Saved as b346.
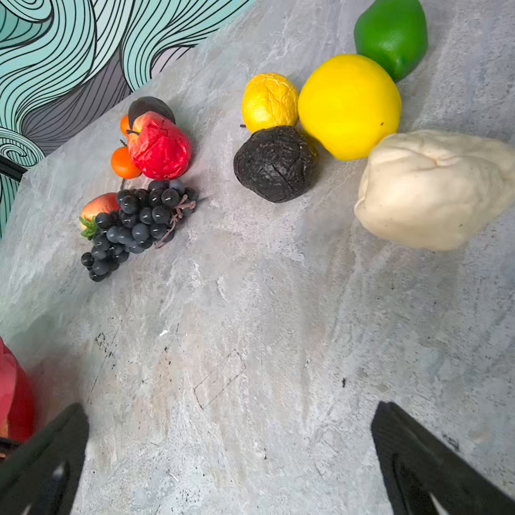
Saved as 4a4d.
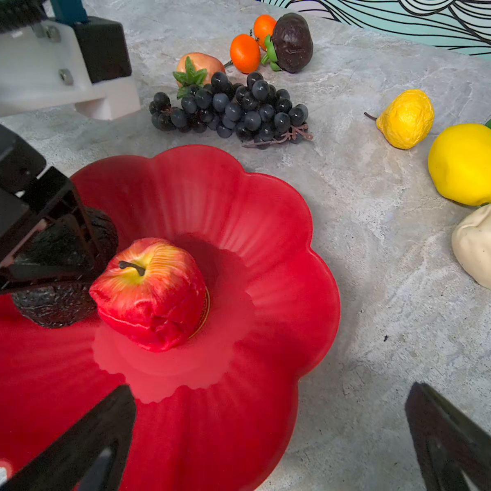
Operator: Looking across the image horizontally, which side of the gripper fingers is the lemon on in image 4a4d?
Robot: right
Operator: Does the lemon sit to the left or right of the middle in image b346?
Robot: right
